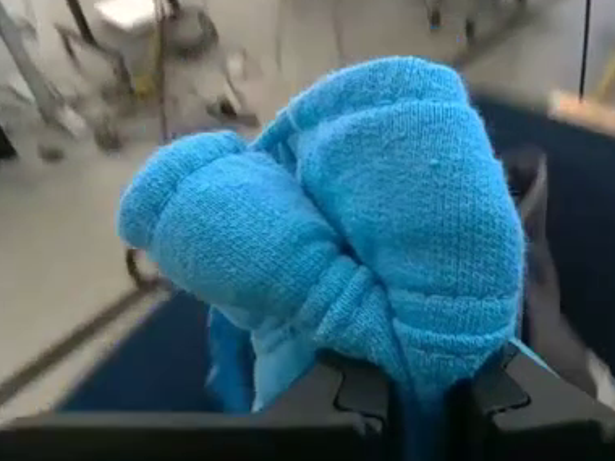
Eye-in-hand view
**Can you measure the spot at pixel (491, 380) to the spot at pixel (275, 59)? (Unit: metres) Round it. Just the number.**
2.81

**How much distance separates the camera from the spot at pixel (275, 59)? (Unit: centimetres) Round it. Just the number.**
272

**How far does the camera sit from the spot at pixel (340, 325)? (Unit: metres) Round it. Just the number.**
0.08

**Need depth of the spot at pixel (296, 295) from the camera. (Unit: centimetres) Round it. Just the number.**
8

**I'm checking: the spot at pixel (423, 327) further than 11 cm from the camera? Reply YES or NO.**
NO

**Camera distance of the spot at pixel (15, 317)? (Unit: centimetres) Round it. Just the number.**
171

